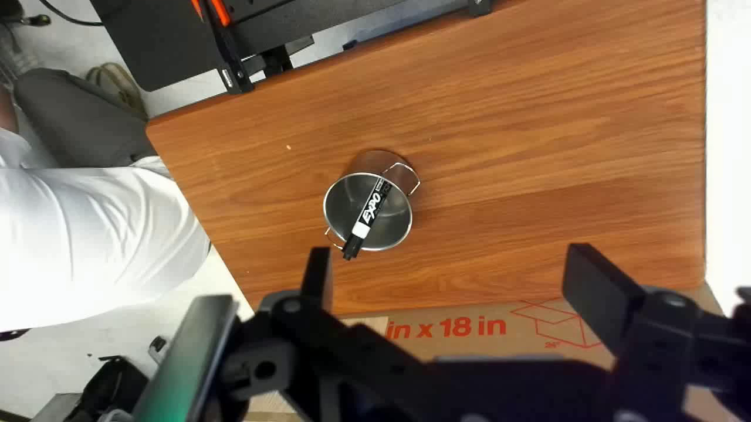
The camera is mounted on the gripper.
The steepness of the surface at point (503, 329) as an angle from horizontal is 82°.
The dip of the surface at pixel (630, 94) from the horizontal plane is 0°.
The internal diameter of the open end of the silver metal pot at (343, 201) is 9.0 centimetres.
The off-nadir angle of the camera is 35°.
